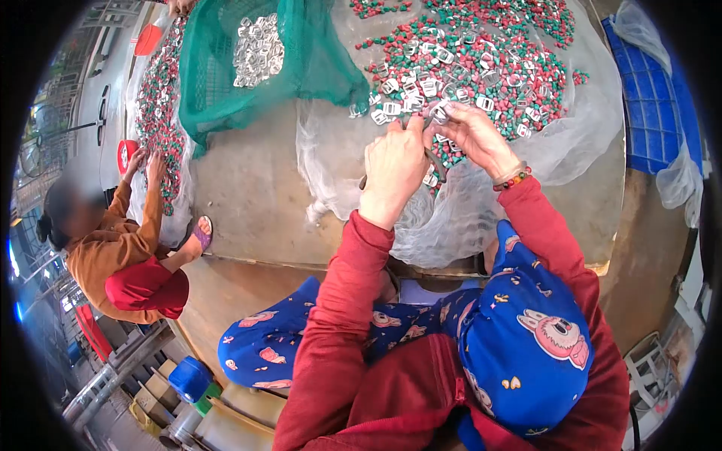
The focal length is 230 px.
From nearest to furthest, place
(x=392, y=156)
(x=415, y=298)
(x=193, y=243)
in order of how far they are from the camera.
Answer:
(x=392, y=156), (x=415, y=298), (x=193, y=243)

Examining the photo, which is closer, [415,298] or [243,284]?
[415,298]

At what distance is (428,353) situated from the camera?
0.234 m

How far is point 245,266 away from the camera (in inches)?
34.89

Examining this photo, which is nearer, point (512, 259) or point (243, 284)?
point (512, 259)

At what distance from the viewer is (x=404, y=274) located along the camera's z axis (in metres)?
0.609

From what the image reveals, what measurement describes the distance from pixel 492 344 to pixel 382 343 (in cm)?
27.0

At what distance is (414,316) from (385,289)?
0.127m

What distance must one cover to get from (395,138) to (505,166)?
16.0 cm

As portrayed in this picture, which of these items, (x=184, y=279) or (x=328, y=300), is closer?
(x=328, y=300)

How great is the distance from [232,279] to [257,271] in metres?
0.185

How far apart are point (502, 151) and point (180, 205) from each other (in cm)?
92.7

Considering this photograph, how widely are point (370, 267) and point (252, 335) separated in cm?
20.6

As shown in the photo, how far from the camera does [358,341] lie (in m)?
0.303

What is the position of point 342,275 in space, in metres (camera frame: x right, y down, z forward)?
(-0.028, 0.056, 0.279)

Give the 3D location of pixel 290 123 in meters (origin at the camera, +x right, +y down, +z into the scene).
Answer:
(-0.188, -0.265, 0.510)

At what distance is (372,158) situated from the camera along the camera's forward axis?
0.271 metres

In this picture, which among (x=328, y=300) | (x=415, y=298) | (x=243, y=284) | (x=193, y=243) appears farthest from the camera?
(x=243, y=284)

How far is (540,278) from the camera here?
0.186 meters

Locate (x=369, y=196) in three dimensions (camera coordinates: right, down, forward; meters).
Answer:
(0.003, -0.038, 0.264)

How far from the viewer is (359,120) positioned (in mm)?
493

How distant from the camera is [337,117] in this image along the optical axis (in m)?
0.500

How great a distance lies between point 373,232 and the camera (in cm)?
25.6
